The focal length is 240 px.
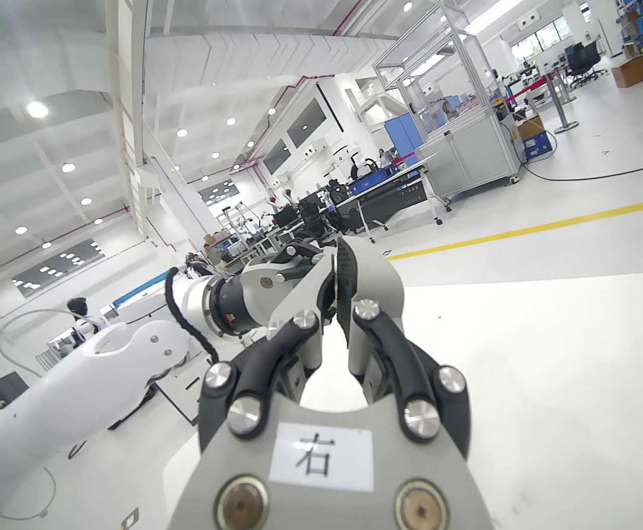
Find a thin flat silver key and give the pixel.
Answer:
[336,264]

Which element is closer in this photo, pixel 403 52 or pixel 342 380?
pixel 342 380

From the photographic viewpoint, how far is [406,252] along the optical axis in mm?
2508

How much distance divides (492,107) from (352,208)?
2272 mm

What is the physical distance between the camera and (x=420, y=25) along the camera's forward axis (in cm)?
255.0

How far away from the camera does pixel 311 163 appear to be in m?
6.318

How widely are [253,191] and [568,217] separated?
6.227 metres

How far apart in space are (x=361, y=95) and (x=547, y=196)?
5510 millimetres

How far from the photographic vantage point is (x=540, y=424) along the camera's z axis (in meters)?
0.210

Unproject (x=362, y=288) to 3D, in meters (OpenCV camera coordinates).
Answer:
(0.016, 0.015, 0.102)

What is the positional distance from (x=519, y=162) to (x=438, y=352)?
3015mm

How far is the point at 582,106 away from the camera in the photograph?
10.462 ft

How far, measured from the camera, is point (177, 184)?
4.371m

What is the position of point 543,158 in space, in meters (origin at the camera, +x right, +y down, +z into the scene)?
(2.354, -1.018, 2.464)

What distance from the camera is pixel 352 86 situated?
5883 millimetres

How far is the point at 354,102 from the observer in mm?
5925

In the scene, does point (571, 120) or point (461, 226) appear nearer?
point (461, 226)

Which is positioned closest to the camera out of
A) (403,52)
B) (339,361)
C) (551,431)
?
(551,431)
